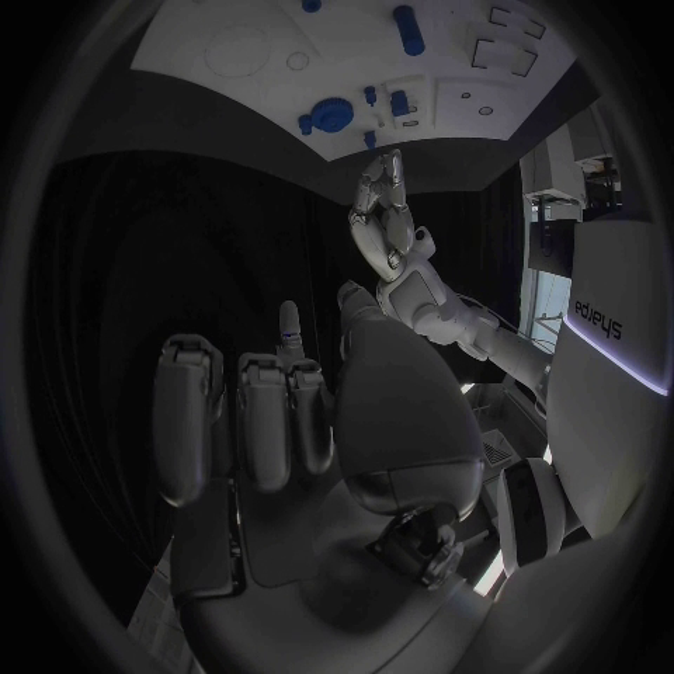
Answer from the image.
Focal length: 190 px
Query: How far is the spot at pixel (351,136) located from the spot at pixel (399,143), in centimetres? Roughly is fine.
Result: It's about 11 cm.
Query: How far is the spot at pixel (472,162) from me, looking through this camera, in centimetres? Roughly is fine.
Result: 32 cm, roughly.
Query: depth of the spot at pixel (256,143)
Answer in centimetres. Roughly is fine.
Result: Looks like 25 cm.
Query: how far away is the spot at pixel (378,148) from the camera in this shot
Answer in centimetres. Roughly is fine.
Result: Looks like 32 cm.
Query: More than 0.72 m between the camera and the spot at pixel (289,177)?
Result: nope
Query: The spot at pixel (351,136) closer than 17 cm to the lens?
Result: nope
